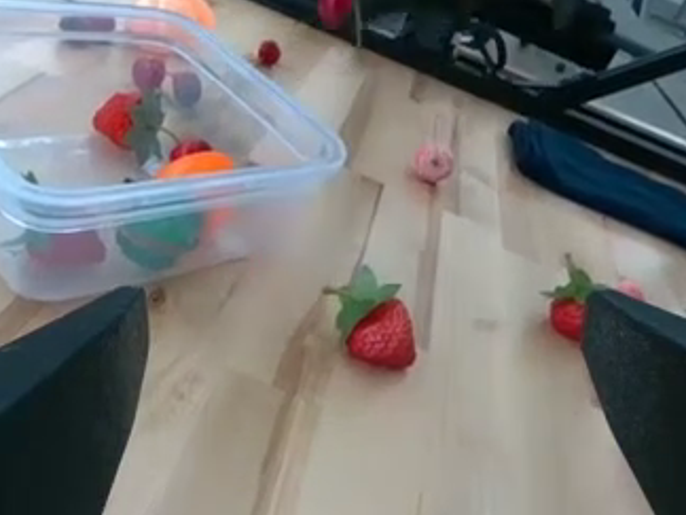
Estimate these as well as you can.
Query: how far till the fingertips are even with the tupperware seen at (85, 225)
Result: The forward offset of the tupperware seen at (85, 225) from the gripper's fingertips along the tool axis is 5.9 inches.
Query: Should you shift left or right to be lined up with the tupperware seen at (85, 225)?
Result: For alignment with the tupperware seen at (85, 225), the direction of travel is left.
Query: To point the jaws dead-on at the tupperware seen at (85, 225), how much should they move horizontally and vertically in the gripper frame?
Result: The in-plane displacement from the gripper axis to the tupperware seen at (85, 225) amounts to 3.8 inches left and 1.8 inches down.
